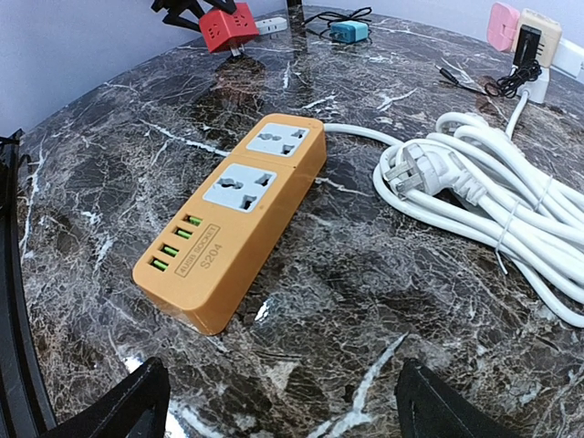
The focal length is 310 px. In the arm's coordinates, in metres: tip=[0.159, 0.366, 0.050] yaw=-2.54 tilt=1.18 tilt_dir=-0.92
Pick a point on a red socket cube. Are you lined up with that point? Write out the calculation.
Red socket cube: pixel (224, 31)
Spot straight below the gripper: (296, 399)
Gap right in the picture ~ -0.081 m
Gap up in the picture ~ 0.417 m
Picture right, in the arm's axes = (cos(yaw), sin(yaw)) = (cos(-2.54), sin(-2.54)) = (-0.824, -0.566)
Picture up, in the arm's axes = (-sin(yaw), cos(yaw)) = (0.566, -0.824)
Move = gap right * picture right + gap up * picture up = -0.081 * (-0.824, -0.566) + 0.417 * (0.566, -0.824) = (0.303, -0.298) m
New position = tip + move = (0.159, 0.366) + (0.303, -0.298) = (0.462, 0.068) m
Distance to move = sqrt(0.303**2 + (-0.298)**2) = 0.425 m
Lined up (within 0.02 m)? 0.425 >= 0.02, so no
